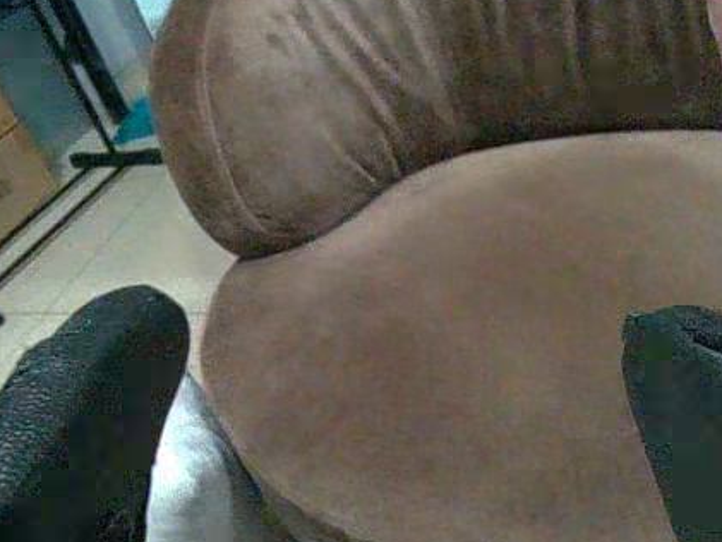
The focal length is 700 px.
Of the spot at (79, 326) and the spot at (703, 295), which lies nearer to the camera?
spot at (79, 326)
Checking: how far is the spot at (585, 503) from my camera right now (cm)? No need to be exact.
43
Quick one: depth of the spot at (323, 283) (cm)? No need to be exact.
66
I want to know how far the spot at (585, 503) is from the spot at (703, 295). [cm] No need to be exact.
19
depth of the spot at (537, 211)
[cm] No need to be exact.
65
How far is the spot at (506, 280) from me, looking through this camera (cm)? No need to be exact.
58
What's the 3D distance the spot at (506, 280) to the spot at (79, 326) (cm)? No need to be exact.
52
